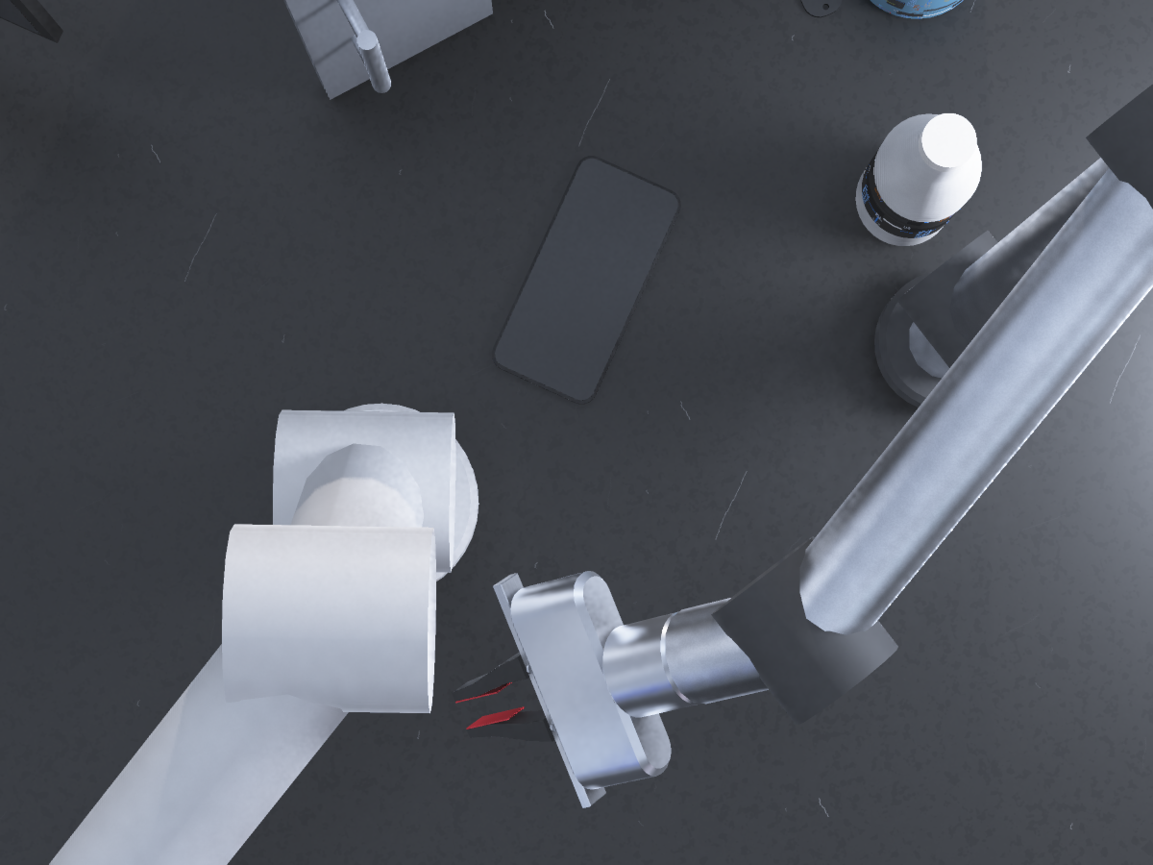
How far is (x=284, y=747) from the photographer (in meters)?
1.514

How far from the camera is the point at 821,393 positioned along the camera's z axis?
1.940 meters

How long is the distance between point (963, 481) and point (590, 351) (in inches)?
18.57

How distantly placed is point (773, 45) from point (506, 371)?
0.263 metres

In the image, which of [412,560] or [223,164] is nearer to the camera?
[412,560]

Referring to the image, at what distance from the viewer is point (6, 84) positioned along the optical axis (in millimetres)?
1950

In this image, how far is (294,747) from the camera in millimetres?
1518

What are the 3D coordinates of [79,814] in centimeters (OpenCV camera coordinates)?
(-30.5, 23.4, 192.2)

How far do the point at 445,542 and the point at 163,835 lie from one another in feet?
0.938

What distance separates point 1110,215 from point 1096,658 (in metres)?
0.562

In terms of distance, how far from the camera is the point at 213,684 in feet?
4.976

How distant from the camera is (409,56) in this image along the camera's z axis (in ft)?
6.381

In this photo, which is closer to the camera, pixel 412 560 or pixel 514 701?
pixel 412 560

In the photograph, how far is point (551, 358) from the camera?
1.932 metres

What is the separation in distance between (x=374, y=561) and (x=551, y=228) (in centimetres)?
48.7

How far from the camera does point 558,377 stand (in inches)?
76.05

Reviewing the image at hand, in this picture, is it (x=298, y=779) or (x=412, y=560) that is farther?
(x=298, y=779)

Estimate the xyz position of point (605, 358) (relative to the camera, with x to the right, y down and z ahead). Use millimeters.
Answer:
(18, -46, 1933)

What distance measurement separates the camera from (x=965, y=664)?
1.930 metres

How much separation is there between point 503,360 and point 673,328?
107mm

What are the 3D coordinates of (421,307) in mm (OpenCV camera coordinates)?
(-96, -78, 1942)
